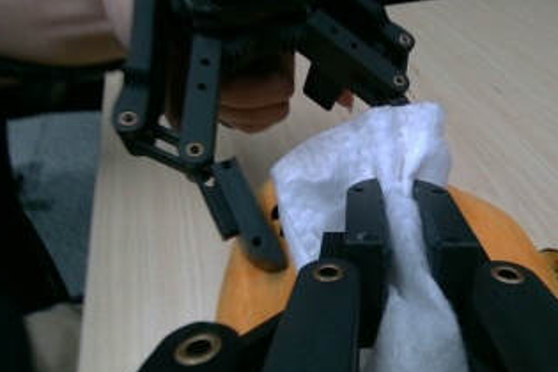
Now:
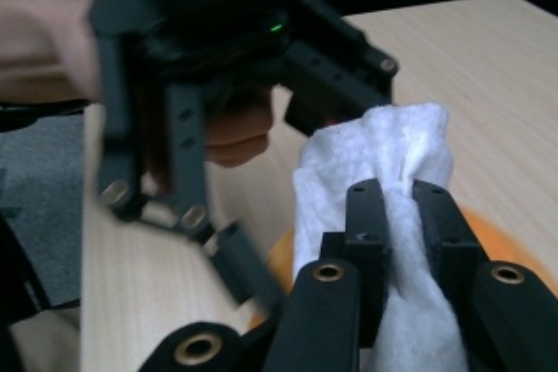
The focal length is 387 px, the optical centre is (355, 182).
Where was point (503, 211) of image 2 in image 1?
[537, 212]
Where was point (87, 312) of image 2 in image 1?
[90, 305]
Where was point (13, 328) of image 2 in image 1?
[27, 320]
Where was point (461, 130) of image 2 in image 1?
[491, 125]
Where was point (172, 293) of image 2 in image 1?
[178, 288]
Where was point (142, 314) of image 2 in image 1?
[145, 309]
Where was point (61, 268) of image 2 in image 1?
hidden
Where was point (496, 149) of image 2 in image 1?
[530, 146]
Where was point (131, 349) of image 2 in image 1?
[132, 347]
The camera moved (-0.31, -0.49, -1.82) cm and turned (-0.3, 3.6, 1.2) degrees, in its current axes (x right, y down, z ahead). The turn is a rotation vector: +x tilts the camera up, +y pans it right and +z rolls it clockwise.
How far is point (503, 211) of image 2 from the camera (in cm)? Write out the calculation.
Same point in image 1: (537, 212)
Lens distortion: small
Without the rotation = (537, 212) rotated by (0.3, -3.6, -1.2) degrees = (509, 206)
Shift in x = 509 - 503 = 6 px, too small to triangulate
Estimated depth: about 28.1 cm
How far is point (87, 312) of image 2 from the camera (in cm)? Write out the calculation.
Same point in image 1: (90, 305)
Lens distortion: small
Without the rotation = (90, 305) rotated by (0.3, -3.6, -1.2) degrees = (56, 314)
Shift in x = 56 - 87 = -31 px
Pixels from centre = 56 - 355 = -299 px
Depth = (focal length * move right - pixels from centre * move ahead) / shift = (387 * (-0.31) - (-299) * (-1.82)) / (-31) = (-119.97 - 544.18) / (-31) = -664.15 / (-31) = 21.4 cm
